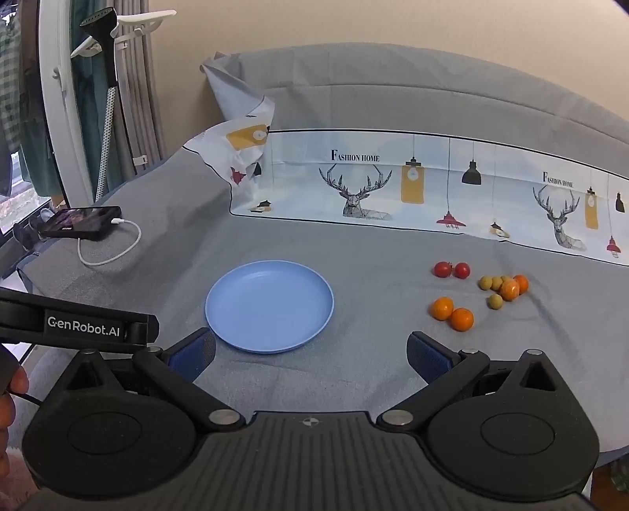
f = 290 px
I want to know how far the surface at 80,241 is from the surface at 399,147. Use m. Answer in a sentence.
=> A string stretched from the surface at 80,241 to the surface at 399,147 would measure 0.72 meters.
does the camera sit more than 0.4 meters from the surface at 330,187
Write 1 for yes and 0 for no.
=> 1
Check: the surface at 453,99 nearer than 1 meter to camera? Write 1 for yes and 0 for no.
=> 1
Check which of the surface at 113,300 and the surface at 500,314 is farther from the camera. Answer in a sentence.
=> Between the surface at 113,300 and the surface at 500,314, the greater distance from the camera belongs to the surface at 500,314.
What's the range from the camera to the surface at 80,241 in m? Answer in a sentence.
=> The surface at 80,241 lies at roughly 0.33 meters from the camera.
